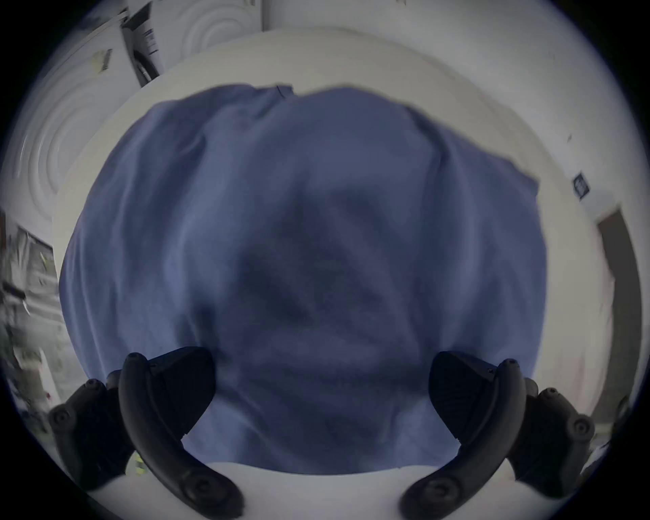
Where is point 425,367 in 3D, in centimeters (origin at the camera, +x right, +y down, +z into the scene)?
(5.2, 5.5, 8.1)

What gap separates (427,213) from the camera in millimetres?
104

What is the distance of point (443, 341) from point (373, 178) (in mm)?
102

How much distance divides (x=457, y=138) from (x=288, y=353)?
0.755ft

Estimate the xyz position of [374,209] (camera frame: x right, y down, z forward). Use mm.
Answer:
(27, -28, 101)

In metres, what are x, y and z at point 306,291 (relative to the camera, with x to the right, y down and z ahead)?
(-0.008, 0.014, 0.087)

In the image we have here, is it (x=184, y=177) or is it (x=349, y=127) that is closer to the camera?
(x=184, y=177)

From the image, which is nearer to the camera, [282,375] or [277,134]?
[282,375]

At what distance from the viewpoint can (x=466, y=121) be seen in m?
0.158

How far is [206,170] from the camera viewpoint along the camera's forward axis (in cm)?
10.0

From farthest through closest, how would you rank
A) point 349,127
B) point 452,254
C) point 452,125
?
point 452,125
point 349,127
point 452,254

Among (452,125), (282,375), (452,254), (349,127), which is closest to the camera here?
(282,375)

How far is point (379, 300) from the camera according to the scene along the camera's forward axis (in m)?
0.088

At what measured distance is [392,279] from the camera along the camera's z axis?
0.090m

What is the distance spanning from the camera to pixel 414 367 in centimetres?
8.1

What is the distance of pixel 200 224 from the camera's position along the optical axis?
8.9 centimetres

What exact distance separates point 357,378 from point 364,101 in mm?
211

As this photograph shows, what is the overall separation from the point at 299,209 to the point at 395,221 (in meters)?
0.052

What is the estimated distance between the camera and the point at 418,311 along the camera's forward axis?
0.087 m

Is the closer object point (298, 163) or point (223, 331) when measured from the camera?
point (223, 331)

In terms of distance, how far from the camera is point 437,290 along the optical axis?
9.1 cm

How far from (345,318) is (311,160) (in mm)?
92

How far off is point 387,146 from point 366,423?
6.68 inches
